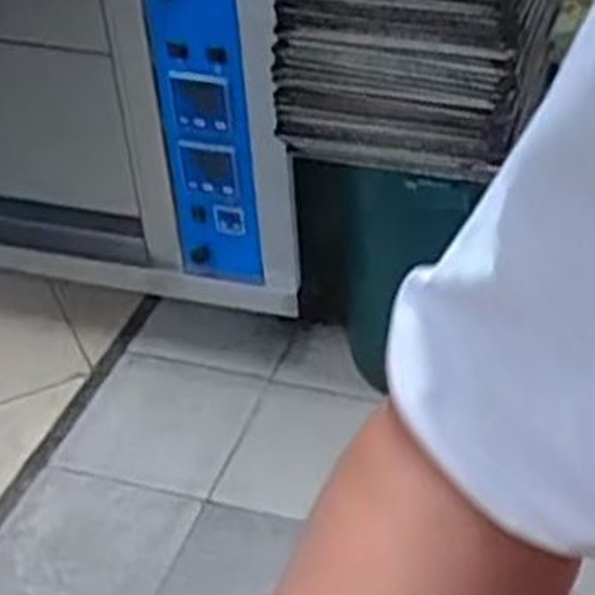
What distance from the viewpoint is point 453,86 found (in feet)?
4.754

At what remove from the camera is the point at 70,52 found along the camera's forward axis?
1.886 metres

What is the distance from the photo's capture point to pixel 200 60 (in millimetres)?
1734

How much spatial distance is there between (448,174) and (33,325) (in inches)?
42.15

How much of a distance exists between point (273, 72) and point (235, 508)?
2.396ft

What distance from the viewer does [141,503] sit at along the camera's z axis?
186.6 centimetres

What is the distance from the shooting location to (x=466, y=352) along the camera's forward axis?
13.66 inches

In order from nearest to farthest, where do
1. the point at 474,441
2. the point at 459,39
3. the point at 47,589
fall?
the point at 474,441, the point at 459,39, the point at 47,589

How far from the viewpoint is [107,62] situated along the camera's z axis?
1.916 m

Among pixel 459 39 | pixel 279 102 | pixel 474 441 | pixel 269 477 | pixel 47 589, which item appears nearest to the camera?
pixel 474 441

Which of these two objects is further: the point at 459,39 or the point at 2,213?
the point at 2,213

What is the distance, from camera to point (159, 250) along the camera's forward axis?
194.8 cm

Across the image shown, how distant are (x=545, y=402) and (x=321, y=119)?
1276 millimetres

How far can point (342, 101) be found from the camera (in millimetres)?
1537

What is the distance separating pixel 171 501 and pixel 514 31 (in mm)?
994

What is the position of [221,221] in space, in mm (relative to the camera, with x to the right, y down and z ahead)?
(-132, -135, 1887)

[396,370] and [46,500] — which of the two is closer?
[396,370]

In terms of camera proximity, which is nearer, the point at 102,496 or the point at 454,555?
the point at 454,555

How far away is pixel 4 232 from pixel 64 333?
0.249 meters

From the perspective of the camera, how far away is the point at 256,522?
1801mm

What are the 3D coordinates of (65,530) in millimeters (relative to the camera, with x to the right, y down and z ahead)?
(-380, 387, 1824)

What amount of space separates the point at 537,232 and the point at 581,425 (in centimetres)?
6.1

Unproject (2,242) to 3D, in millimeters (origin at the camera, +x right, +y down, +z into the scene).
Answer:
(-562, -108, 2109)
